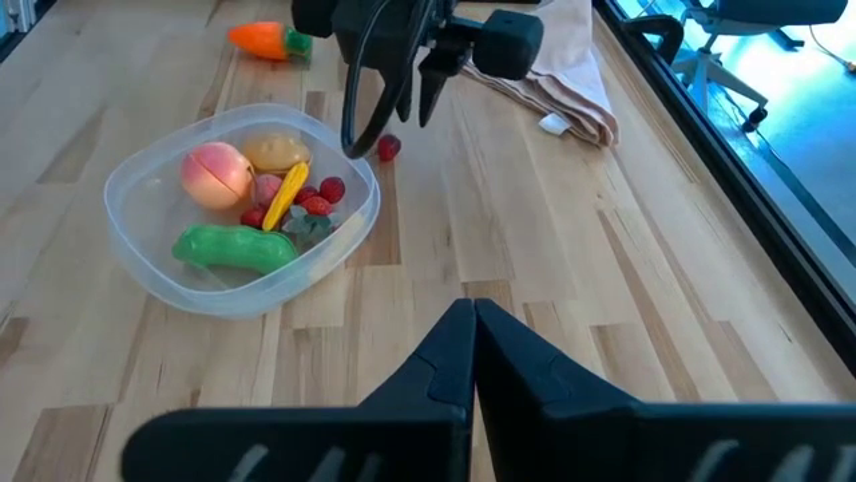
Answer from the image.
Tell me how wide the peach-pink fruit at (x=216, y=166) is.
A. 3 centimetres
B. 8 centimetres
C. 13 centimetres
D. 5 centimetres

D. 5 centimetres

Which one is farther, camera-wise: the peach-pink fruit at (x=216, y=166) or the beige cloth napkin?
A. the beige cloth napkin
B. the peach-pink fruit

A. the beige cloth napkin

